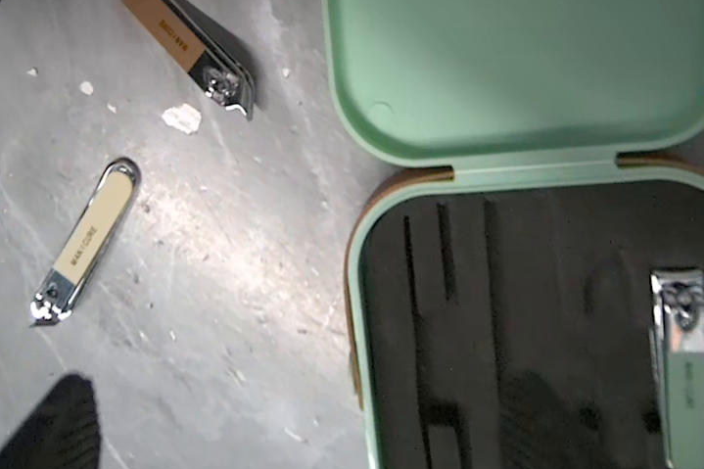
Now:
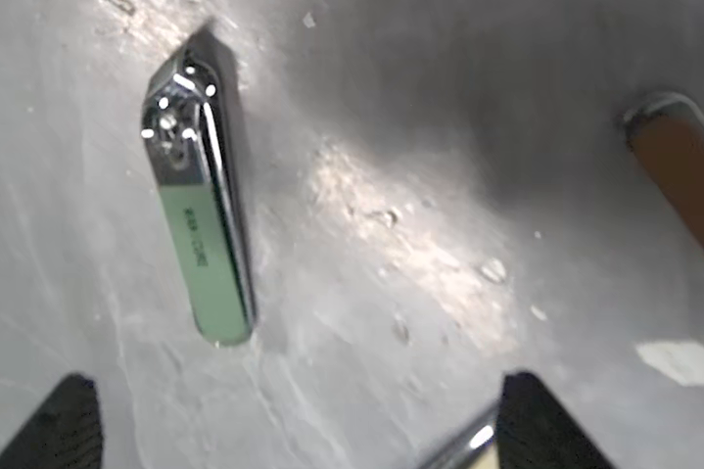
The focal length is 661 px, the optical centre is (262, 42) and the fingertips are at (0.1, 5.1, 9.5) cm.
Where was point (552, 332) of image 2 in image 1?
[121, 119]
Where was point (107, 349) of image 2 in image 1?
out of view
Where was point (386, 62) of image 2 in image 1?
out of view
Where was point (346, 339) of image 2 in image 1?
[26, 153]
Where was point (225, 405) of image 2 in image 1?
out of view
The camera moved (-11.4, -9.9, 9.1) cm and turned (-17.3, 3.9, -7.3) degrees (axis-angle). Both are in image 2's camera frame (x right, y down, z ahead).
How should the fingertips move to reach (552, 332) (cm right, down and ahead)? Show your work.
In image 1: (121, 119)
Lens distortion: small
Without the rotation = (121, 119) rotated by (17.3, -3.9, 7.3) degrees = (75, -105)
Parallax in x = 75 - 552 = -477 px
Pixels from centre = 75 - 262 = -187 px
Depth = (focal length * move right - pixels from centre * move ahead) / parallax = (661 * (-11.4) - (-187) * 9.1) / (-477) = (-7535.4 - (-1701.7)) / (-477) = -5833.7 / (-477) = 12.2 cm
Right of the camera ~ 5.4 cm
Down from the camera ~ 5.0 cm
Offset = (right, down, depth) - fingertips = (5.4, 5.0, 12.2) - (0.1, 5.1, 9.5) = (5.3, -0.1, 2.7) cm
Between the fingers? no
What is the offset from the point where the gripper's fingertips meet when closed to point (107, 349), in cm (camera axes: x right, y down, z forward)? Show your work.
In image 1: out of view, so can't triangulate
Depth ~ 14.3 cm
Right of the camera ~ -3.4 cm
Down from the camera ~ 6.2 cm
Offset = (right, down, depth) - fingertips = (-3.4, 6.2, 14.3) - (0.1, 5.1, 9.5) = (-3.5, 1.1, 4.8) cm
Between the fingers? no
